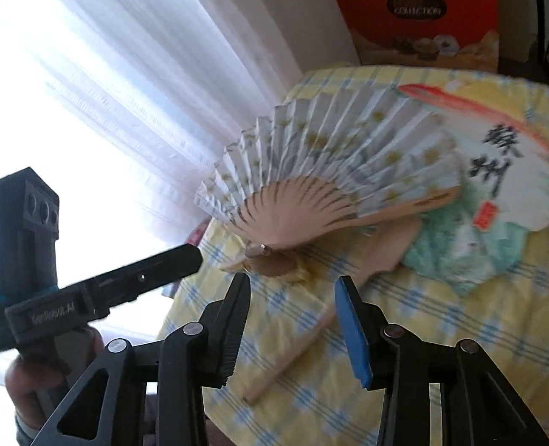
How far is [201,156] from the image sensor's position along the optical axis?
16.24 inches

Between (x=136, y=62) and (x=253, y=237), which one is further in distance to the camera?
(x=136, y=62)

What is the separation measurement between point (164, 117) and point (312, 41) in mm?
242

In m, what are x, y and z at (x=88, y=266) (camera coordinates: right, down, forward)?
(-0.326, 0.079, 0.367)

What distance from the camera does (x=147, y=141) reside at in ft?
1.116

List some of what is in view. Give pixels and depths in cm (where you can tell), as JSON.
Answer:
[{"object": "long wooden handle", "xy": [291, 357], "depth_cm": 16.7}, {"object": "yellow checked tablecloth", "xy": [510, 347]}, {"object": "flat painted fan", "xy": [505, 185], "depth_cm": 12.7}, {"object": "open folding paper fan", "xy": [332, 168], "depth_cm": 19.3}]

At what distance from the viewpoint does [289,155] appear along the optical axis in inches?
9.12

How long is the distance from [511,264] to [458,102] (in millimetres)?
148

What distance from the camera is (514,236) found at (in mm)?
115

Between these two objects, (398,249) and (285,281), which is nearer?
(398,249)

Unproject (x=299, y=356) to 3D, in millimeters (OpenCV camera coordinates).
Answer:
(16, 94, 167)

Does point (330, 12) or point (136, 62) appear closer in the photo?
point (136, 62)

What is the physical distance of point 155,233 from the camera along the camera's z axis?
446 mm

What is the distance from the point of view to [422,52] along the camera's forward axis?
38.9cm

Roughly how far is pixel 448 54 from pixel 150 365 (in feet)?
2.008

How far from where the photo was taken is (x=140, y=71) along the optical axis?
0.878ft

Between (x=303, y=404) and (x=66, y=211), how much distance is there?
0.402 metres

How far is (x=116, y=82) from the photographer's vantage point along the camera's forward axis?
0.257 metres
